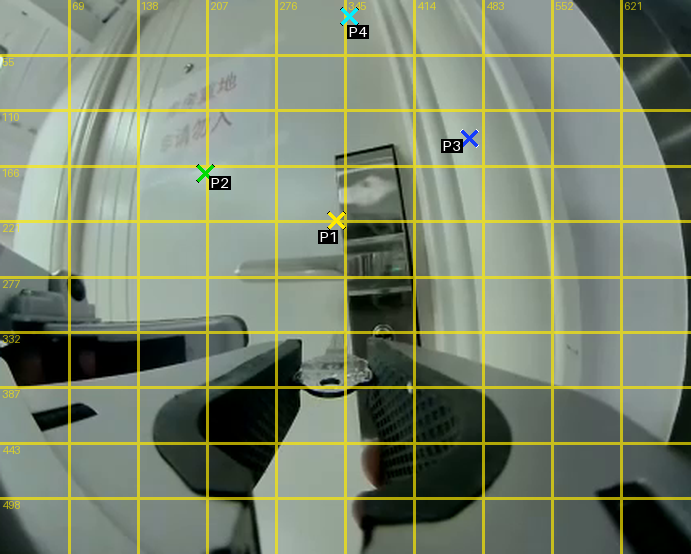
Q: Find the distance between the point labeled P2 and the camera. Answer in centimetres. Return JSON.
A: {"estimate_cm": 30.5}
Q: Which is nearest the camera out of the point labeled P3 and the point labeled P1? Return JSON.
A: {"estimate": "point labeled P3"}
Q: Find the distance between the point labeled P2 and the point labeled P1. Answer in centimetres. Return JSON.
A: {"estimate_cm": 22.2}
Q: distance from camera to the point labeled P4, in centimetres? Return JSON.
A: {"estimate_cm": 24.0}
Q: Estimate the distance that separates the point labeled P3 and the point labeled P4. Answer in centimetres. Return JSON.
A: {"estimate_cm": 29.4}
